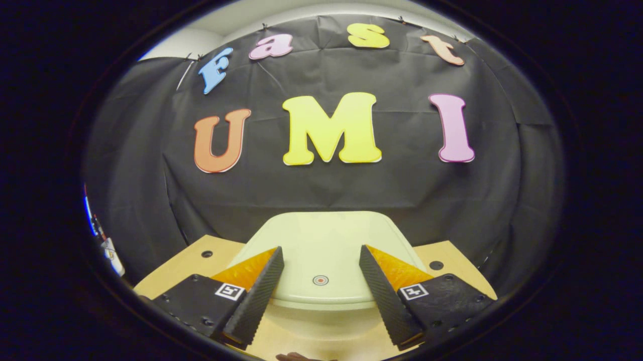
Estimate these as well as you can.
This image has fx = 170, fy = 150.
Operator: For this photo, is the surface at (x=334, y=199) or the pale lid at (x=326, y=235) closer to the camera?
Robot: The pale lid at (x=326, y=235).
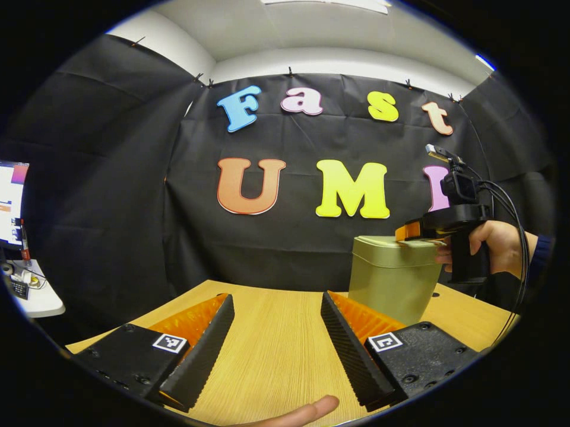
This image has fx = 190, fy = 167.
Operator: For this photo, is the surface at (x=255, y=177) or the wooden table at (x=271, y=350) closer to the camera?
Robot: The wooden table at (x=271, y=350).
